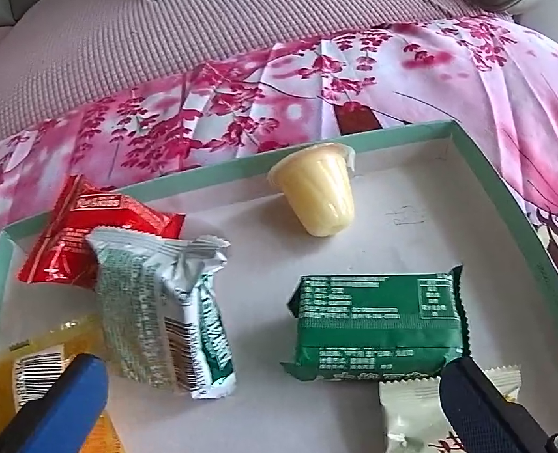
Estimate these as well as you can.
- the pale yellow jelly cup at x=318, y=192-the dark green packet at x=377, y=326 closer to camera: the dark green packet
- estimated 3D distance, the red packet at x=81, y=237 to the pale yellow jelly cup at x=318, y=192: 11.7 cm
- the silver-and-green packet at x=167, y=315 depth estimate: 14.3 cm
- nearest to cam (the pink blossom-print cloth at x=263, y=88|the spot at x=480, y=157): the spot at x=480, y=157
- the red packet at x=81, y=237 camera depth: 16.9 cm
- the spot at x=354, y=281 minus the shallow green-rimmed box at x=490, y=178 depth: -3.3 cm
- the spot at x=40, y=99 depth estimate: 36.6 cm
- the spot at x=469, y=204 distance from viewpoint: 21.2 cm
